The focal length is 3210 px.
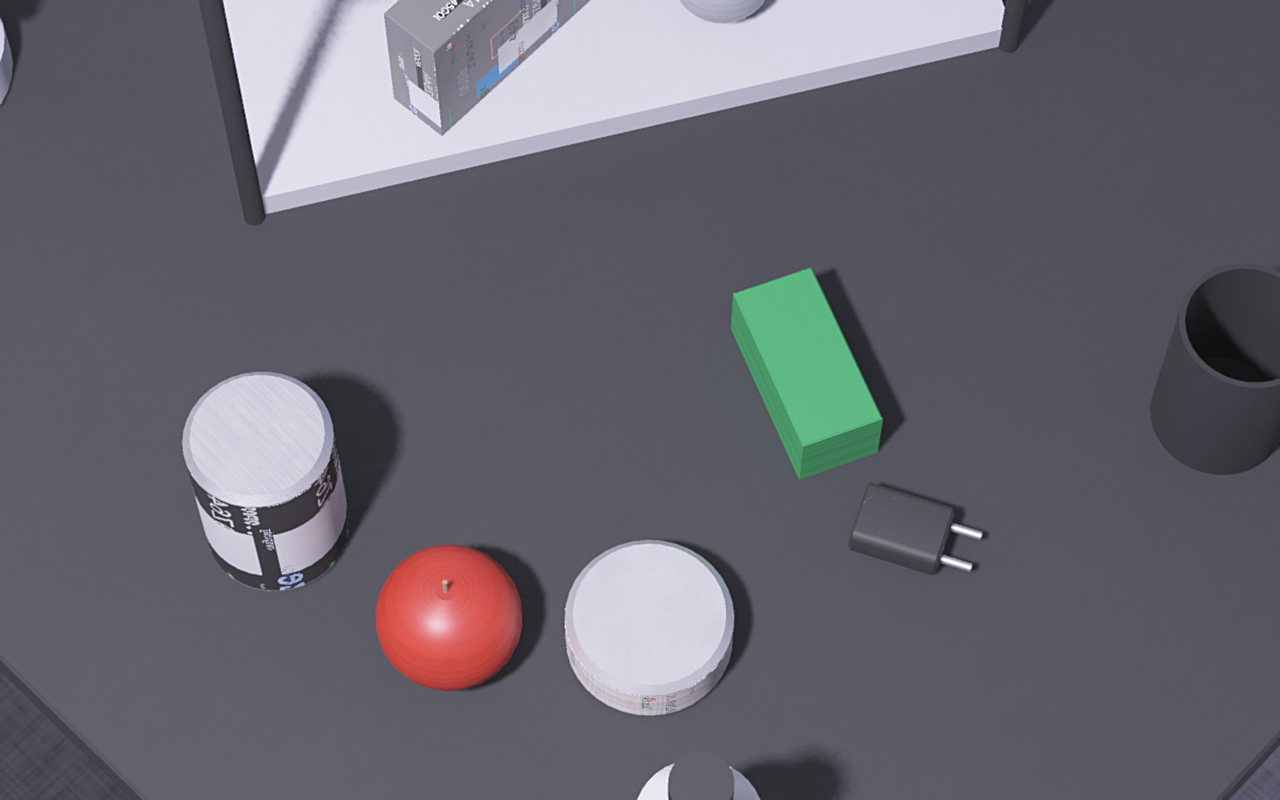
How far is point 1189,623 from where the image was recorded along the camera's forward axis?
5.401ft

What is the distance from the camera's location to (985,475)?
1684 millimetres

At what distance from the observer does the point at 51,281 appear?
5.692 feet

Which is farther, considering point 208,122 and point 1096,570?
point 208,122

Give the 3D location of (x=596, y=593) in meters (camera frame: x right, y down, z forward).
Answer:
(-0.022, 0.097, 1.614)

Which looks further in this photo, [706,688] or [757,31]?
[757,31]

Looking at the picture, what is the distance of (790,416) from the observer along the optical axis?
5.427 feet

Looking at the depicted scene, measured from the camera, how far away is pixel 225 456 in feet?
5.135

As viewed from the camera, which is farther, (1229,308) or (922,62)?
(922,62)

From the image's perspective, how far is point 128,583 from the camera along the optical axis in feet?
5.427

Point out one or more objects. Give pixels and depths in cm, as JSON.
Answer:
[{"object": "block", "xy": [806, 373], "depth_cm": 166.5}]

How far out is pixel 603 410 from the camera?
66.96 inches

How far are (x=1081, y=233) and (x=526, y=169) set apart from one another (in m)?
0.306

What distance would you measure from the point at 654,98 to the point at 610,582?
0.300 m

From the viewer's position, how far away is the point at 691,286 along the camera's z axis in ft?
5.693

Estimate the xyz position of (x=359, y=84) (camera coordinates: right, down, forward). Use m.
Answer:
(-0.155, -0.174, 1.772)

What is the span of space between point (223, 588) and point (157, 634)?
4.1 centimetres

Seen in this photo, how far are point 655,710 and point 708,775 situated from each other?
0.177 metres
